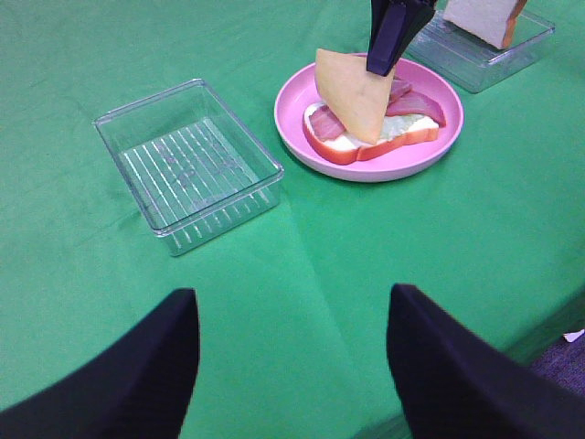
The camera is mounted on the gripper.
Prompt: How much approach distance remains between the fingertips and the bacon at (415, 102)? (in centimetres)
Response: Approx. 41.8 cm.

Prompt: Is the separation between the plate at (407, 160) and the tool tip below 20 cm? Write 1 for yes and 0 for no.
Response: 0

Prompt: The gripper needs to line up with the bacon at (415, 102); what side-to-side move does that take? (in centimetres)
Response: Close to 14.8 cm to the right.

